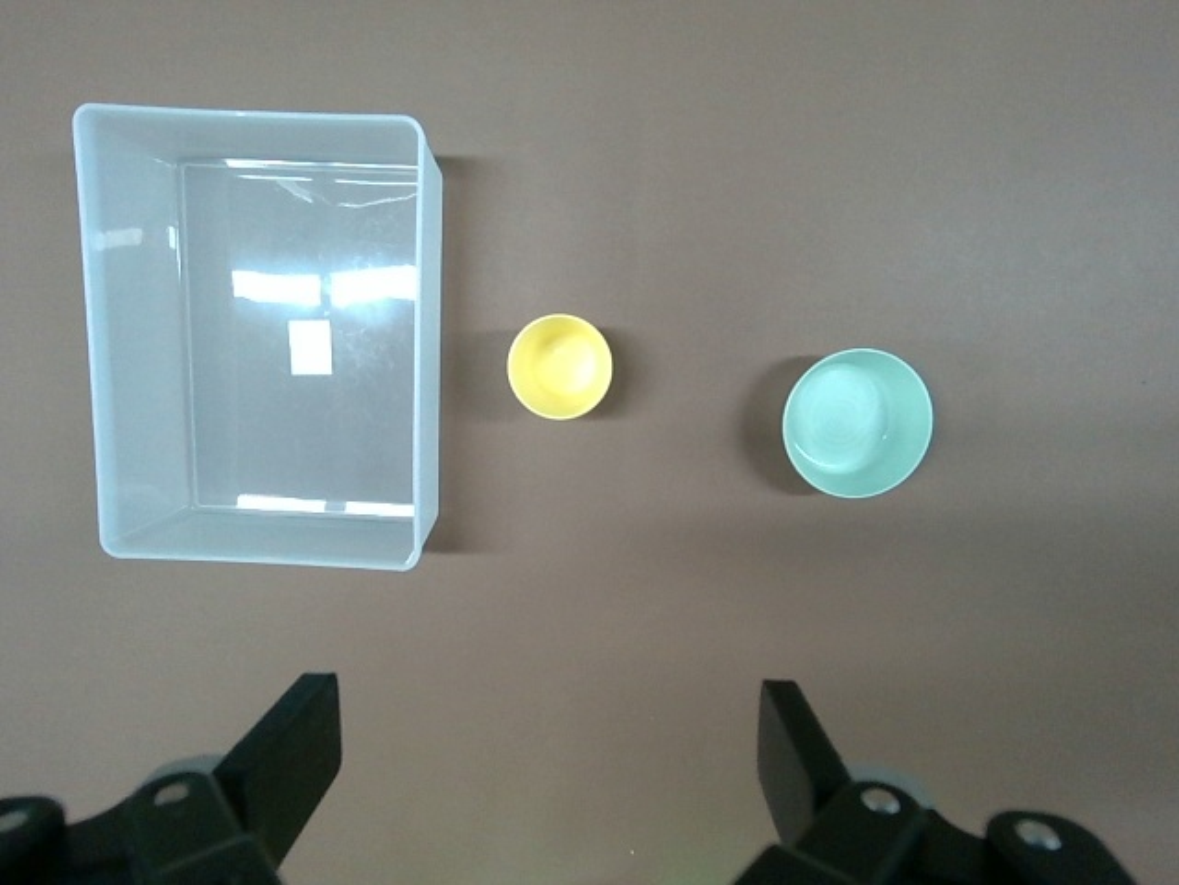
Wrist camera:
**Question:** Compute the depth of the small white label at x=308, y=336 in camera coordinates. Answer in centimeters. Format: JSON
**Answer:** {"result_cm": 60.4}

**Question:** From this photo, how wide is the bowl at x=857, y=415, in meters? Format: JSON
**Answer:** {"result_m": 0.117}

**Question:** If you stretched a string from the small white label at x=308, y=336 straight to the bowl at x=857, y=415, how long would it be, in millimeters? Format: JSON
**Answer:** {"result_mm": 472}

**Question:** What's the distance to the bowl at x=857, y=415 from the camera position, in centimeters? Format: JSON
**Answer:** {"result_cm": 60.9}

